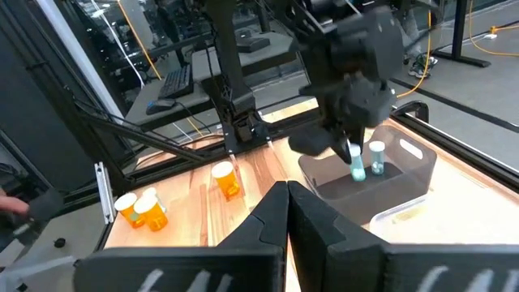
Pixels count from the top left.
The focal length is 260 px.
How far do the arm's fingertips sit from the bottle at 377,146 in millimeters? A rough figure will do. Digits only. 418
